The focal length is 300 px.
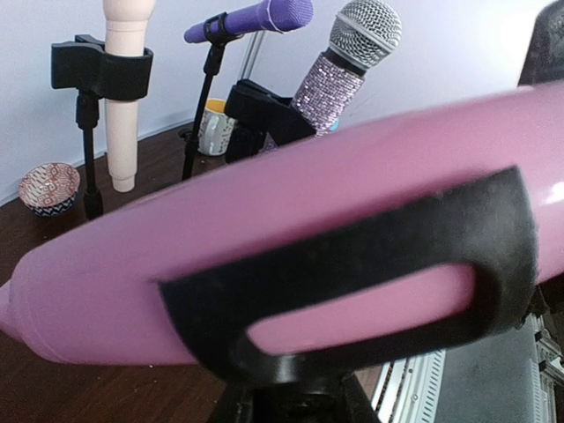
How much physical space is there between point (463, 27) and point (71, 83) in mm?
845

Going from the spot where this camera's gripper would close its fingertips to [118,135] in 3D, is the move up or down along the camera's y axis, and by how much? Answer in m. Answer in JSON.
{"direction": "up", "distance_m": 0.132}

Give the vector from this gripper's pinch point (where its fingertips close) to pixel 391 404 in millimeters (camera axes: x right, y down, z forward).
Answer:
(160, 238, 295)

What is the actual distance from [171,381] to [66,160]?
19.75 inches

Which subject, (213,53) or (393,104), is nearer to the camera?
(213,53)

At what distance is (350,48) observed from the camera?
7.12 inches

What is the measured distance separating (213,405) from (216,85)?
0.850 meters

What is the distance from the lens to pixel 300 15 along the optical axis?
25.3 centimetres

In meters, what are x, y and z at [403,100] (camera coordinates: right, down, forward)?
(0.323, -0.340, 0.758)

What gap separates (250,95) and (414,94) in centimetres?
68.8

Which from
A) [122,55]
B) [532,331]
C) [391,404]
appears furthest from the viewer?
[532,331]

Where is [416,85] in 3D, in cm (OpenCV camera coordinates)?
(35.2, -37.4, 71.8)

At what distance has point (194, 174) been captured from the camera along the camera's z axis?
0.620 meters

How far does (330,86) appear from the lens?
0.204 metres

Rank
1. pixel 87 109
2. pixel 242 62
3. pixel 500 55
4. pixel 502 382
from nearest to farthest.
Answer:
pixel 87 109 < pixel 502 382 < pixel 500 55 < pixel 242 62

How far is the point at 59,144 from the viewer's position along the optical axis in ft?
1.533

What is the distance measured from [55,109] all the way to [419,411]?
845 mm

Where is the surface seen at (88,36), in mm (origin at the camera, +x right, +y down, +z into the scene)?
(-186, -170, 194)

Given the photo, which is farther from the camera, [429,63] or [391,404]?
[429,63]

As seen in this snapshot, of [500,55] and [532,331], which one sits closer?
[500,55]

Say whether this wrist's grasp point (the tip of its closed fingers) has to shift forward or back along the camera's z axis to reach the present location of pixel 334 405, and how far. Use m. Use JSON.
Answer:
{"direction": "back", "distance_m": 0.028}

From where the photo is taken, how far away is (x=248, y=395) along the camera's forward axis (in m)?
0.068

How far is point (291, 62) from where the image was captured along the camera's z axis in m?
0.847

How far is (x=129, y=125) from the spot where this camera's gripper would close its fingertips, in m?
0.250

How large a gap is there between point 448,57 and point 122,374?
95.5cm

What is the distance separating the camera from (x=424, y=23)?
619 mm

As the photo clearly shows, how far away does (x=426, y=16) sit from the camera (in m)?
0.607
